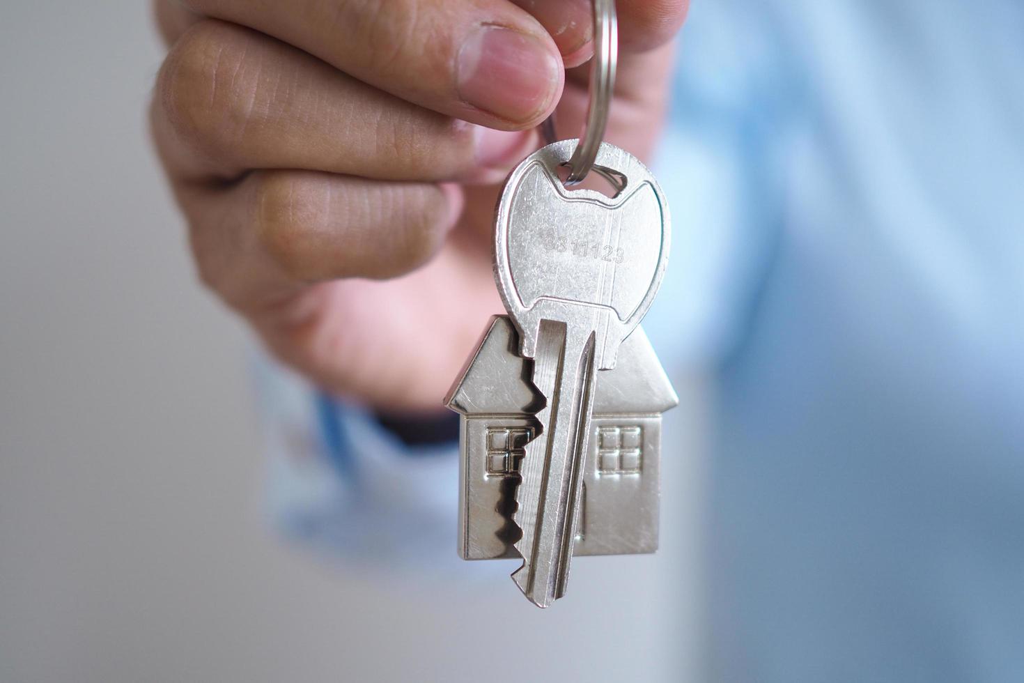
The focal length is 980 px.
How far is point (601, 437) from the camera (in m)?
0.124
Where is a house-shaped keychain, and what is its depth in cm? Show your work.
Position in the image: (607, 455)
Endpoints: (460, 434), (658, 458)
Span in the image = √((658 - 460)² + (458 - 434)²) = 199 px
Physical span ≈ 2.5 cm
Depth = focal length × physical span / span in the image = 980 × 2.5 / 199 = 12.3 cm
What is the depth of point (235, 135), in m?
0.122
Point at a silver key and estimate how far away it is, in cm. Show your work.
Position in the image: (572, 325)
Endpoints: (540, 603), (601, 144)
Span in the image = √((601 - 540)² + (603 - 144)²) = 463 px
Physical span ≈ 5.5 cm
Depth = focal length × physical span / span in the image = 980 × 5.5 / 463 = 11.6 cm
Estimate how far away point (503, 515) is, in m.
0.119
